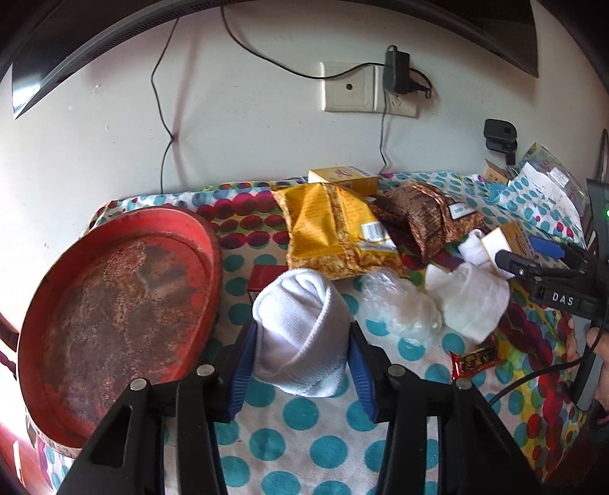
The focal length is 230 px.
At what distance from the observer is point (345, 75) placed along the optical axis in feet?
0.88

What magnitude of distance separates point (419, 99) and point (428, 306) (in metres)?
0.37

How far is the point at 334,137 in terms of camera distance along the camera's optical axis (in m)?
0.35

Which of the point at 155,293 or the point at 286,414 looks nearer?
the point at 286,414

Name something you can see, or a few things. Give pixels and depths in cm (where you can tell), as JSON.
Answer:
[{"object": "yellow snack bag", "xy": [335, 236], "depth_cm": 22.6}, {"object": "dotted cloth", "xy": [305, 453], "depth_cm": 11.7}, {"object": "small red packet", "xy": [476, 358], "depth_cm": 13.3}, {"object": "clear plastic bag", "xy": [400, 308]}]

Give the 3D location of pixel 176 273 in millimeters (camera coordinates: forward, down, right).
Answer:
(239, 12, -140)

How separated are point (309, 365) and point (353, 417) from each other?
3.24 inches

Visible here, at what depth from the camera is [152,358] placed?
165mm

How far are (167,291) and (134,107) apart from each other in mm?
308

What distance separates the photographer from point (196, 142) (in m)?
0.32

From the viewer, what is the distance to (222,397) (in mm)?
64

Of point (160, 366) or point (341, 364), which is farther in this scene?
point (160, 366)

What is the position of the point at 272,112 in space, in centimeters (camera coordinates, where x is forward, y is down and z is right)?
(30.5, -23.1, -4.3)

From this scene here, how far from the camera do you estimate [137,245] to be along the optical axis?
27.9cm

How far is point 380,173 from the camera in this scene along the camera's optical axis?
402 mm

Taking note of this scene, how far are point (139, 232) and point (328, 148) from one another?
333 millimetres

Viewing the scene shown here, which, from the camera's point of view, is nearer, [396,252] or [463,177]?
[396,252]

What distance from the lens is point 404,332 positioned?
161 mm
